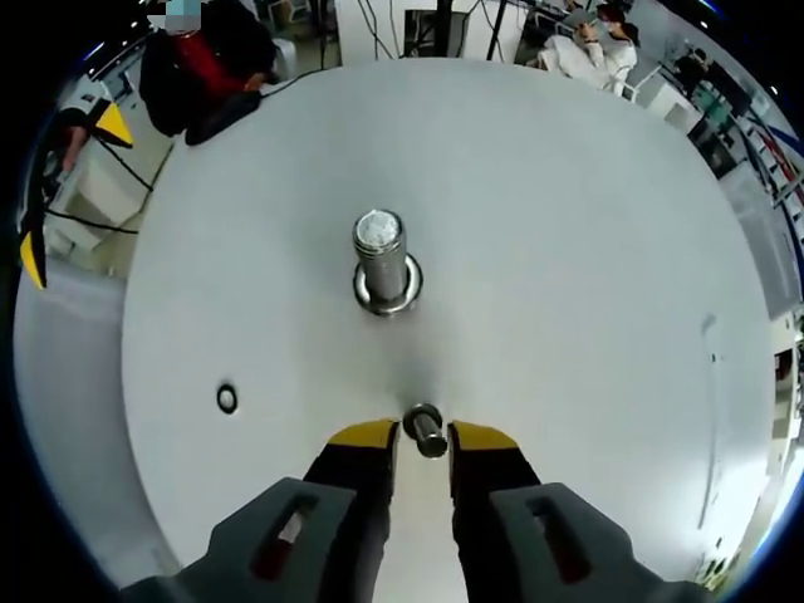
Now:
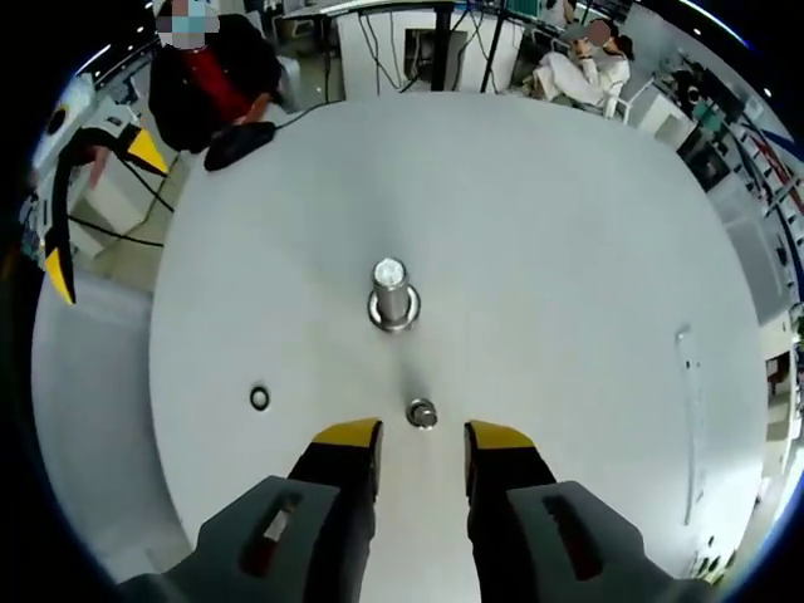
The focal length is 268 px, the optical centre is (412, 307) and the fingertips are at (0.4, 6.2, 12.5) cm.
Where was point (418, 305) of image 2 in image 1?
[420, 282]
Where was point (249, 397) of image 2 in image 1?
[216, 397]
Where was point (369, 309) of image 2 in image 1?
[356, 287]
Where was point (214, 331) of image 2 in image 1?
[183, 319]
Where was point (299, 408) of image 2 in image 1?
[275, 412]
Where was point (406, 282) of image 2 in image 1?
[403, 246]
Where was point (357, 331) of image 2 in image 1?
[342, 315]
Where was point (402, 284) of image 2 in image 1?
[397, 246]
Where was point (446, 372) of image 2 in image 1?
[450, 366]
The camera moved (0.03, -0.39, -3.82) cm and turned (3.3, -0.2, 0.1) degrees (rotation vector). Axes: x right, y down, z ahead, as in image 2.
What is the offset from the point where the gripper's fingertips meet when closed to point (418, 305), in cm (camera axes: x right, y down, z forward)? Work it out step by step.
Same point in image 1: (420, 282)
Lens distortion: small
Corrected for the turn = (420, 282) rotated by (-3.3, 0.2, -0.1) degrees = (421, 297)
Parallax in y = 297 - 305 = -8 px, too small to triangulate
Depth by eye ≈ 18.1 cm
Right of the camera = (x - centre x) × depth / focal length = (418 - 412) × 18.1 / 268 = 0.4 cm
Down from the camera = (y - centre y) × depth / focal length = (305 - 307) × 18.1 / 268 = -0.1 cm
Offset = (right, down, depth) - fingertips = (0.4, -0.1, 18.1) - (0.4, 6.2, 12.5) = (0.0, -6.3, 5.6) cm
Between the fingers? no
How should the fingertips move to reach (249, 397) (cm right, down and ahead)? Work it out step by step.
Same point in image 1: (216, 397)
Lens distortion: too large to triangulate
Depth by eye ≈ 16.9 cm
Right of the camera ≈ -12.5 cm
Down from the camera ≈ 6.9 cm
Offset = (right, down, depth) - fingertips = (-12.5, 6.9, 16.9) - (0.4, 6.2, 12.5) = (-12.9, 0.7, 4.4) cm
Between the fingers? no
